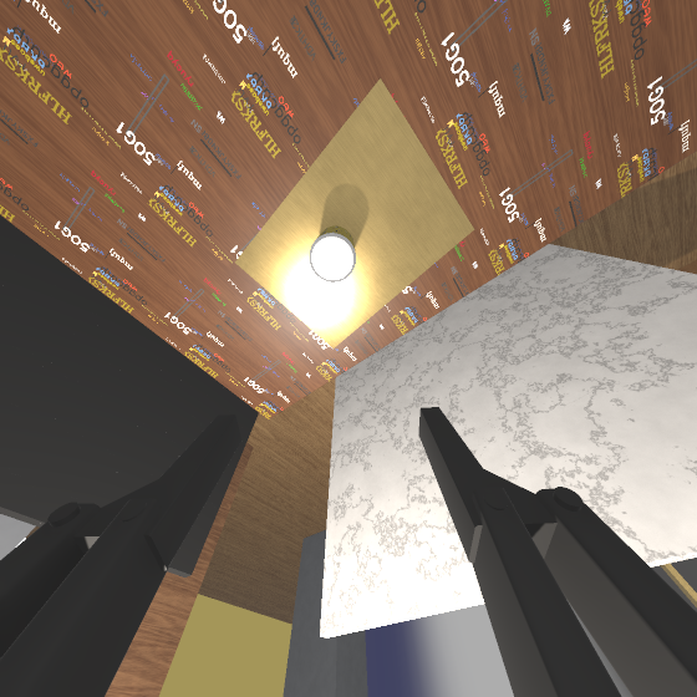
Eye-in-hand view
The spot at pixel column 304, row 238 is to the right of the end effector, true?
Options: No | Yes
Answer: No
is it lined up with the can at column 332, row 254 within 5 cm or not
Options: Yes | No
Answer: No
Is the can at column 332, row 254 still farther away than 12 cm along the line the tool tip is pointing?
Options: No | Yes
Answer: Yes
How far from the tips of my gripper is the spot at pixel column 334, row 258?
Options: 29.4 cm | 63.6 cm
Answer: 29.4 cm
Given the gripper's current pointing direction, how far ahead of the fingertips is the spot at pixel column 304, row 238?
Options: 73.5 cm | 40.7 cm
Answer: 40.7 cm
